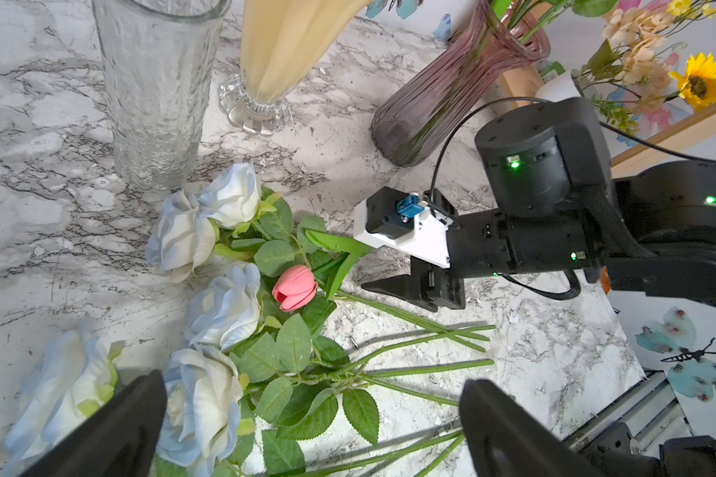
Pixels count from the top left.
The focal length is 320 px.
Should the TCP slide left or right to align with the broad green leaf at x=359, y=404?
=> right
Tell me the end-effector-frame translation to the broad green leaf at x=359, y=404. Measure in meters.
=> right: 0.044 meters, down: 0.194 meters, forward: 0.126 meters
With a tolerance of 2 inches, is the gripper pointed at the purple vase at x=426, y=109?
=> no
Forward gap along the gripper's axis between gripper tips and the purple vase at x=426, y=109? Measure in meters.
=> 0.343 meters
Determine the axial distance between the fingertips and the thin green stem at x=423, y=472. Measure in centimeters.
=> 11.0 centimeters
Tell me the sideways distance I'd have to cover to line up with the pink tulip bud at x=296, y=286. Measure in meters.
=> left: 0.014 meters
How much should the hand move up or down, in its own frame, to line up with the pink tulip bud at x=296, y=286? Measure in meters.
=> down: 0.097 meters
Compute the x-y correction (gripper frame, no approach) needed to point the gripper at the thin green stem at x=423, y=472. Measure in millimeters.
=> right: 109 millimeters, down: 268 millimeters
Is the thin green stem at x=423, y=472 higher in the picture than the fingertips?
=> no
